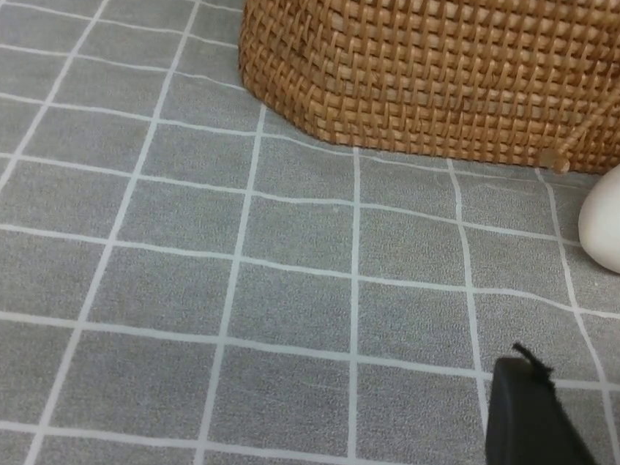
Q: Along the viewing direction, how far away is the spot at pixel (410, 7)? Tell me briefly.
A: 0.278 meters from the camera.
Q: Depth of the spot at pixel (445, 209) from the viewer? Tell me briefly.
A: I'd say 0.308 meters.
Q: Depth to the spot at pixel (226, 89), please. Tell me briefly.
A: The depth is 0.342 meters.
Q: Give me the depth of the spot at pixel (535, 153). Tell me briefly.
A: 0.335 meters or so.
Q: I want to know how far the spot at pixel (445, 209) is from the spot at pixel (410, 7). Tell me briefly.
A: Straight line: 0.092 meters.
